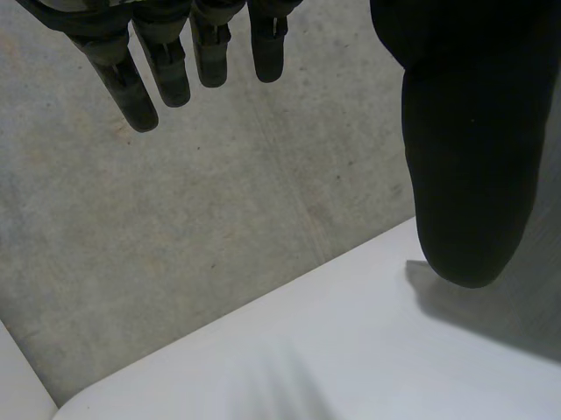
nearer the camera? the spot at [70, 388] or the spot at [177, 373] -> The spot at [177, 373].
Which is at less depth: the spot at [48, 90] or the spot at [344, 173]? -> The spot at [48, 90].
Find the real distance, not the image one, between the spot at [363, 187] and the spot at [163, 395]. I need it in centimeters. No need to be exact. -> 53 centimeters.
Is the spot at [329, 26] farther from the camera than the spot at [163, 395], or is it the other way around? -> The spot at [329, 26].
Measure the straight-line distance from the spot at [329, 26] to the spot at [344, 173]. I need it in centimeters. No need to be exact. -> 29 centimeters.
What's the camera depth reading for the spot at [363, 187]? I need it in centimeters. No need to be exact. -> 73 centimeters.
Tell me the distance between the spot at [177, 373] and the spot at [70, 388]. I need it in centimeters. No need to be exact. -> 25 centimeters.
